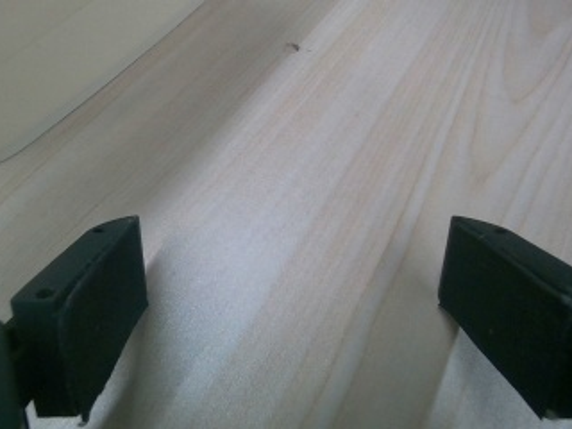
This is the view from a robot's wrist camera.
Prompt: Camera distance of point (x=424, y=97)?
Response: It's about 0.147 m away.

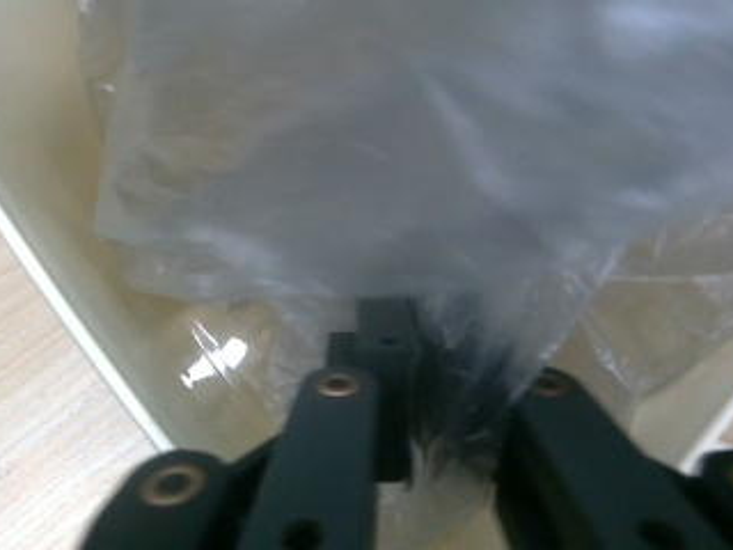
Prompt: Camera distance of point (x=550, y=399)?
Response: It's about 0.068 m away.

